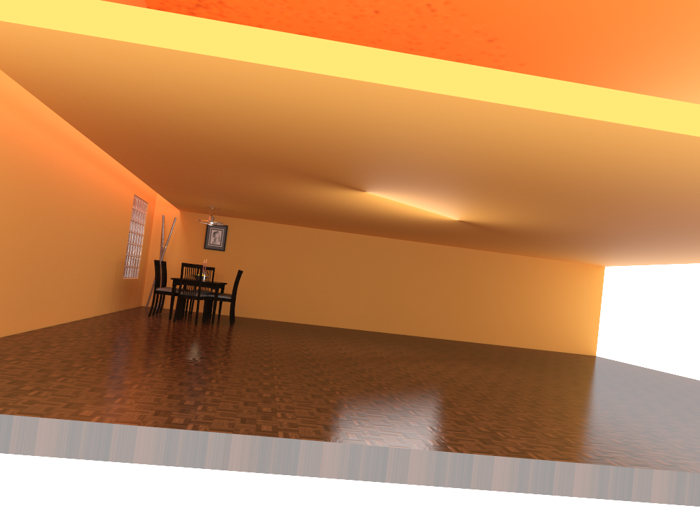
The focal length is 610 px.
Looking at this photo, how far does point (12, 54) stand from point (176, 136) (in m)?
1.55

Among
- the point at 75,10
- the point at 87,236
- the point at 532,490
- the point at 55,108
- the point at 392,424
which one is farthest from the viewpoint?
the point at 87,236

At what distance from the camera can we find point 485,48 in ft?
27.2

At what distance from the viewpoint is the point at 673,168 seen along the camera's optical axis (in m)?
3.82

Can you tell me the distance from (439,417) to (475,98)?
6.30ft

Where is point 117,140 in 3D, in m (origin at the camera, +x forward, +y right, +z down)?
(5.04, -1.93, -1.01)

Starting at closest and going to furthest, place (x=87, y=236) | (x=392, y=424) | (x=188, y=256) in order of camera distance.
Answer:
(x=392, y=424), (x=87, y=236), (x=188, y=256)

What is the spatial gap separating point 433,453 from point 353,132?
2.04 meters

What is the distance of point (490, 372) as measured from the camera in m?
6.52

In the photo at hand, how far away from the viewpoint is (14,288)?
502cm

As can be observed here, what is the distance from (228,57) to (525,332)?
9.64 m

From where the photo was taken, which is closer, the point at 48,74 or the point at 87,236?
the point at 48,74

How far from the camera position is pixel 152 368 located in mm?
4280

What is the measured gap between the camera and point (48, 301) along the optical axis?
5.87 meters

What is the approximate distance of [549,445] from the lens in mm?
3316

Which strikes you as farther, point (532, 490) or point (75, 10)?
point (532, 490)

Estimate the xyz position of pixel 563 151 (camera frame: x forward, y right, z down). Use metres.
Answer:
(3.73, 1.31, -0.68)

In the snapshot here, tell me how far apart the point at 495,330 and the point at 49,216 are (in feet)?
26.5

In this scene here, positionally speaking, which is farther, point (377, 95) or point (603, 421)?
point (603, 421)

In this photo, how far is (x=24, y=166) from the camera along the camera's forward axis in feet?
16.1

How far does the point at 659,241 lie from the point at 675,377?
9.00ft

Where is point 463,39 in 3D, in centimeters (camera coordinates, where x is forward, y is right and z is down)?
(807, 152, -297)

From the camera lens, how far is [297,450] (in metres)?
2.81
